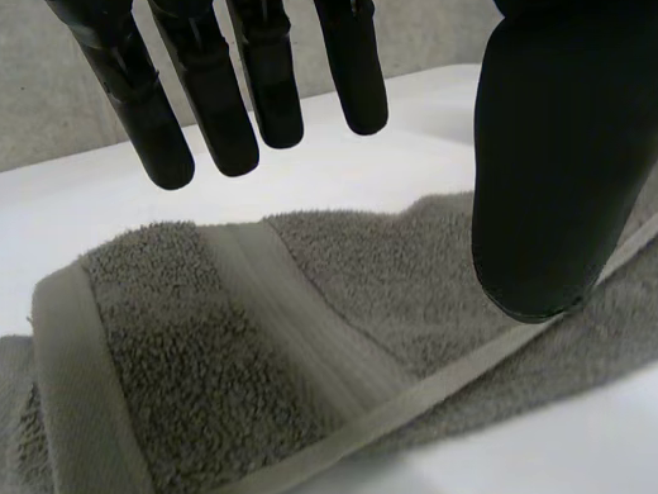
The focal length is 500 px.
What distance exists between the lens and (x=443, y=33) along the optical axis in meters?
0.91

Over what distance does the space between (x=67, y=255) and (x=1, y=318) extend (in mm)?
76

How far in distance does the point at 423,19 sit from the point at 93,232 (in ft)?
2.37

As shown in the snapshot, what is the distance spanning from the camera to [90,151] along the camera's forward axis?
25.28 inches

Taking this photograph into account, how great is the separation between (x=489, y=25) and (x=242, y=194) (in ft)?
2.57

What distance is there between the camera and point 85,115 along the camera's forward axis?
626 millimetres

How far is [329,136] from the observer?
1.889ft

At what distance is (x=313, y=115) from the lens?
671 millimetres

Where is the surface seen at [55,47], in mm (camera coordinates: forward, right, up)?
(583, -324, 236)

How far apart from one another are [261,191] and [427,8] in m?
0.63

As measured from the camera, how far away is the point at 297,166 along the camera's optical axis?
48.4 centimetres

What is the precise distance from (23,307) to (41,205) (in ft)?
0.65

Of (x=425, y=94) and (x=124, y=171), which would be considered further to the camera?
(x=425, y=94)

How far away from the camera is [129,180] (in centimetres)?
49.9

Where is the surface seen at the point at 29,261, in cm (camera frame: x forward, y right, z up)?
(35.5, -21.2, -1.0)

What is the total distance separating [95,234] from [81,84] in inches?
12.71

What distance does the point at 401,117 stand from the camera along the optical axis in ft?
2.04

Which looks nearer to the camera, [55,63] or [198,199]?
[198,199]

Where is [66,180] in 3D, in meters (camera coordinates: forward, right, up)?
(0.532, -0.280, 0.071)

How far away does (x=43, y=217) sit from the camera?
43.4 cm
